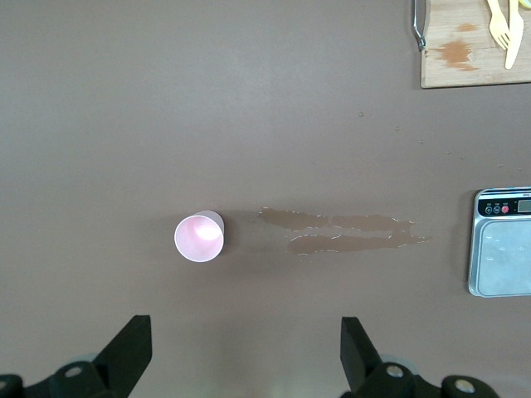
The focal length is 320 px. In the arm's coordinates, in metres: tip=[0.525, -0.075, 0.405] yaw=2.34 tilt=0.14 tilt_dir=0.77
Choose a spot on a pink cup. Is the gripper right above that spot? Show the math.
Pink cup: pixel (200, 232)
Spot straight below the gripper: (262, 184)
Offset right in the image ≈ -0.111 m
Offset up in the image ≈ -0.082 m
Image right, in the arm's axes = (cos(yaw), sin(yaw)) = (cos(2.34), sin(2.34)) = (-0.696, 0.718)
Image up, in the arm's axes = (-sin(yaw), cos(yaw)) = (-0.718, -0.696)
Move = offset right × image right + offset up × image up = -0.111 × (-0.696, 0.718) + (-0.082) × (-0.718, -0.696) = (0.136, -0.023) m
Target = tip + move = (0.525, -0.075) + (0.136, -0.023) = (0.661, -0.098) m
Length of the move = √(0.136² + (-0.023)²) = 0.138 m
Lined up (within 0.02 m)? 0.138 ≥ 0.02, so no
